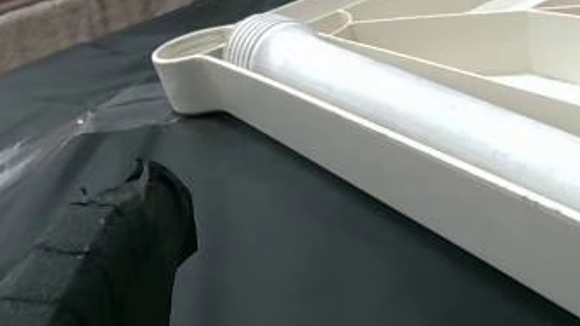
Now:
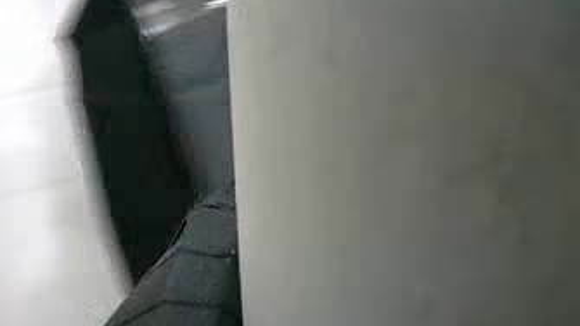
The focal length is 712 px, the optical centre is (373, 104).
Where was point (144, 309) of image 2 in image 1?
on the gripper
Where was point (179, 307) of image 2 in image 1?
on the gripper
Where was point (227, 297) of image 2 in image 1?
on the gripper
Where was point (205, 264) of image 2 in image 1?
on the gripper
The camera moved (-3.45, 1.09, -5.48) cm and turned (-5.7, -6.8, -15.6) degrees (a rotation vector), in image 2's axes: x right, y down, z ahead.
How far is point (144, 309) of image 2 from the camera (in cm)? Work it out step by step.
Same point in image 1: it moves with the camera, so can't triangulate
Estimated depth ≈ 6.7 cm
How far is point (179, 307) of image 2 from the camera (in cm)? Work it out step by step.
Same point in image 1: it moves with the camera, so can't triangulate
Estimated depth ≈ 6.6 cm
